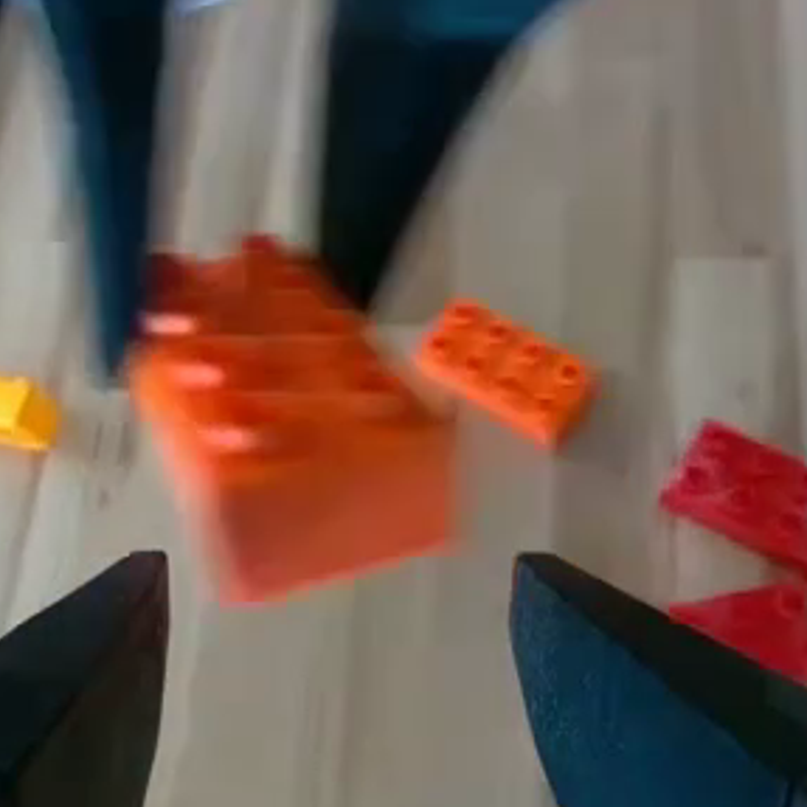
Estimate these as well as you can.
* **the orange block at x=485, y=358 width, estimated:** 3.4 cm
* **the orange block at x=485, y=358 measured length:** 6.5 cm
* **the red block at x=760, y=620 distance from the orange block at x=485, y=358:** 13.2 cm
